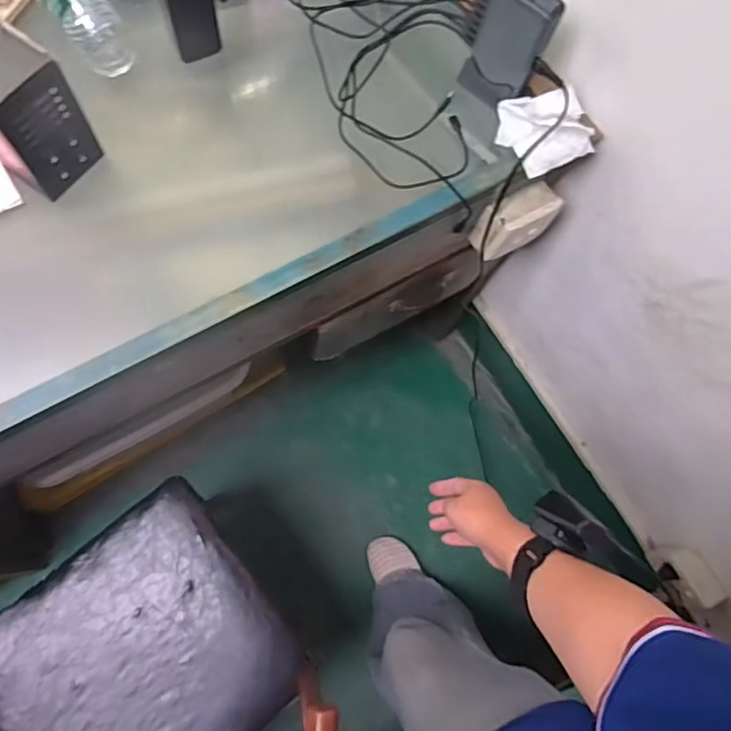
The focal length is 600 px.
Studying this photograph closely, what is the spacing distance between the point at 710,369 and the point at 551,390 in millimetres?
371

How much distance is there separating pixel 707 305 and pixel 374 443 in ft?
2.424

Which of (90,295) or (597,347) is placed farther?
(597,347)

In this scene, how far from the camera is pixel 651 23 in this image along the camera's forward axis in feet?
1.953

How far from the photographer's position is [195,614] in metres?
0.836

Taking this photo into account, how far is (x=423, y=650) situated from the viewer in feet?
2.457

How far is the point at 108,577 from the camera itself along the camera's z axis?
0.844 m

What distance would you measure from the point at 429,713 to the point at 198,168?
2.272ft

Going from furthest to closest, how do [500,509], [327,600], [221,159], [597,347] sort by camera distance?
[327,600] > [597,347] > [221,159] > [500,509]

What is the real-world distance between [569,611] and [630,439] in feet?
2.021

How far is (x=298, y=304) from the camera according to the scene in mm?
709

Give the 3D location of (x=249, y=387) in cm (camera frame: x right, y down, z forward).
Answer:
(-24.7, 4.3, 123.9)

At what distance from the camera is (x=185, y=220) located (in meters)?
0.787

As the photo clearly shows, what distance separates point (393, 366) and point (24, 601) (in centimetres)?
82.5

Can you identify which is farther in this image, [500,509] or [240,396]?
[240,396]

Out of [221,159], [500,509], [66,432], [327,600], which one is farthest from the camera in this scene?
[327,600]

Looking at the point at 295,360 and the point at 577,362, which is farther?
the point at 295,360

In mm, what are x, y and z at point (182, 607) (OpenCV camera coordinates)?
(-259, 336, 838)

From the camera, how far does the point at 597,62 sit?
0.671 m

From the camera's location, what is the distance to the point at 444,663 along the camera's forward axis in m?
0.709

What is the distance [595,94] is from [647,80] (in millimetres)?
69

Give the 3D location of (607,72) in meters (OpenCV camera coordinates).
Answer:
(0.263, -0.325, 0.669)

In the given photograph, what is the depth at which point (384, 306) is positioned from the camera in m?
0.881
